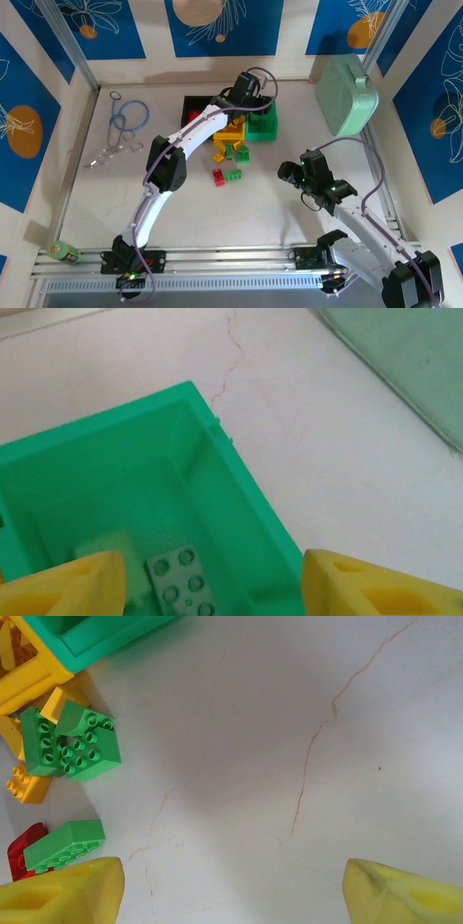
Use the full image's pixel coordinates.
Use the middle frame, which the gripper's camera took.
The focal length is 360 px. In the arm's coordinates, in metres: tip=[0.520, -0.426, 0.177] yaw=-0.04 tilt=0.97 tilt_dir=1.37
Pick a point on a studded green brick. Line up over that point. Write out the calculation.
Studded green brick: pixel (188, 595)
Where the gripper would land: (159, 604)
Gap right in the image ≈ 0.017 m
Gap up in the image ≈ 0.006 m
Image right, in the arm's axes = (cos(yaw), sin(yaw)) = (cos(-0.04), sin(-0.04)) = (0.999, -0.040)
Image up, in the arm's axes = (-sin(yaw), cos(yaw)) = (0.040, 0.999)
Move = gap right × image right + gap up × image up = 0.017 × (0.999, -0.040) + 0.006 × (0.040, 0.999) = (0.017, 0.005) m
New position = tip + move = (0.520, -0.426) + (0.017, 0.005) = (0.537, -0.421) m
Length of the move = √(0.017² + 0.005²) = 0.018 m
Lined up already (within 0.02 m)? 0.018 < 0.02, so yes
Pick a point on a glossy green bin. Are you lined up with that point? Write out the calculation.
Glossy green bin: pixel (81, 437)
Where the gripper would land: (159, 604)
Gap right in the image ≈ -0.051 m
Gap up in the image ≈ 0.071 m
Image right, in the arm's axes = (cos(yaw), sin(yaw)) = (cos(-0.04), sin(-0.04)) = (0.999, -0.040)
Image up, in the arm's axes = (-sin(yaw), cos(yaw)) = (0.040, 0.999)
Move = gap right × image right + gap up × image up = -0.051 × (0.999, -0.040) + 0.071 × (0.040, 0.999) = (-0.048, 0.073) m
New position = tip + move = (0.520, -0.426) + (-0.048, 0.073) = (0.472, -0.353) m
Length of the move = √((-0.048)² + 0.073²) = 0.087 m
Lined up (within 0.02 m)? 0.087 ≥ 0.02, so no
